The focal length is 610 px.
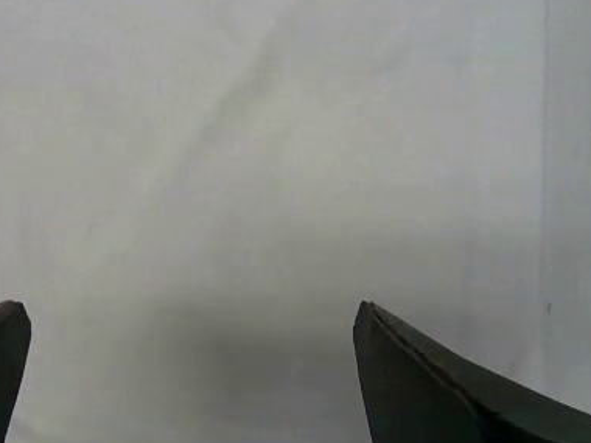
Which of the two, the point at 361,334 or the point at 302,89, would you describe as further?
the point at 302,89

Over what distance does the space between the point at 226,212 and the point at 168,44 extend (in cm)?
6.8

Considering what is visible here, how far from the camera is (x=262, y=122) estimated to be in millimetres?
235

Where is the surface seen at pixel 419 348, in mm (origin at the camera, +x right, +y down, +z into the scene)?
(22, 23, 114)

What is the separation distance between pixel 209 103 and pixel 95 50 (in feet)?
0.16

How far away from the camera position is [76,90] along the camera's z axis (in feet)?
0.77

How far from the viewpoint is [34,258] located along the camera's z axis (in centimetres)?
23.9

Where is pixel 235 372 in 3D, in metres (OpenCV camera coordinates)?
(-0.024, 0.061, 0.243)

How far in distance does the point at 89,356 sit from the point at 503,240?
0.556ft

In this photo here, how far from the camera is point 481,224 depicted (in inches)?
9.38

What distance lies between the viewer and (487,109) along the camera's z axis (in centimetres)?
23.5

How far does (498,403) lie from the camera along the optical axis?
0.09 metres

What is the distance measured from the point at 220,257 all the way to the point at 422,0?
12.1 centimetres

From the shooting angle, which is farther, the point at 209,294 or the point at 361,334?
the point at 209,294

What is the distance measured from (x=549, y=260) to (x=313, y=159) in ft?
0.31

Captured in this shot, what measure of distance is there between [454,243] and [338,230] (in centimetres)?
4.4

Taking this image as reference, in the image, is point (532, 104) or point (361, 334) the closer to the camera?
point (361, 334)

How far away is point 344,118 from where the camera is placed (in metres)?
0.23

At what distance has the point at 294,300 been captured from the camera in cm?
24.0

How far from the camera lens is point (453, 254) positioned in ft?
0.79

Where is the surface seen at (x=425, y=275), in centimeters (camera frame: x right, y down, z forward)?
(4.9, 2.1, 24.0)
